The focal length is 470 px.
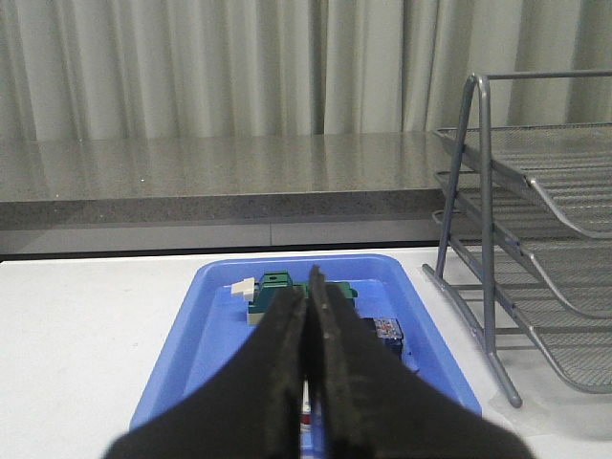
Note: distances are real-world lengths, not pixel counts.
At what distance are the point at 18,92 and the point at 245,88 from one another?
0.597 metres

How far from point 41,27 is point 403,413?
140.2cm

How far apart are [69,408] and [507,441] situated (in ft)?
1.464

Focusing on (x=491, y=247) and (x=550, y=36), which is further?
(x=550, y=36)

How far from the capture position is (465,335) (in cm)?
50.2

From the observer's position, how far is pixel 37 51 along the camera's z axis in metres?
1.199

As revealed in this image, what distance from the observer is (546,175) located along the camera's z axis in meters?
0.525

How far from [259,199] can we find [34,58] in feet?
2.831

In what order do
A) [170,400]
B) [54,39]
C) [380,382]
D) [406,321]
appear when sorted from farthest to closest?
[54,39] → [406,321] → [170,400] → [380,382]

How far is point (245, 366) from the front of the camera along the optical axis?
0.266 ft

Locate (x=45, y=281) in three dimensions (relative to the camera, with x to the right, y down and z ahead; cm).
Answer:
(-36.5, 10.2, 66.0)

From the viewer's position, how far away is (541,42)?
4.141 ft

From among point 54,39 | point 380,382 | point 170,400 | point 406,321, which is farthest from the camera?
point 54,39

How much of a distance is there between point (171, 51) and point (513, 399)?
116.9 centimetres

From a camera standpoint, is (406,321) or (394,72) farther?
(394,72)

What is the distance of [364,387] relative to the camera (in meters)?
0.072

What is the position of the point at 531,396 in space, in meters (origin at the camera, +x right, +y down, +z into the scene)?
(0.195, 0.163, 0.411)

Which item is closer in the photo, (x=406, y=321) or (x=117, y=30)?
(x=406, y=321)

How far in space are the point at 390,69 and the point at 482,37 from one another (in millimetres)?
259

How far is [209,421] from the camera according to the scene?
65 mm

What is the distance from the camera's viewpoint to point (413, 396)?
0.070m

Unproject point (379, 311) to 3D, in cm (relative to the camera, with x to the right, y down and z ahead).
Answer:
(8.4, 11.9, 54.5)

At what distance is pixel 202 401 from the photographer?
70mm
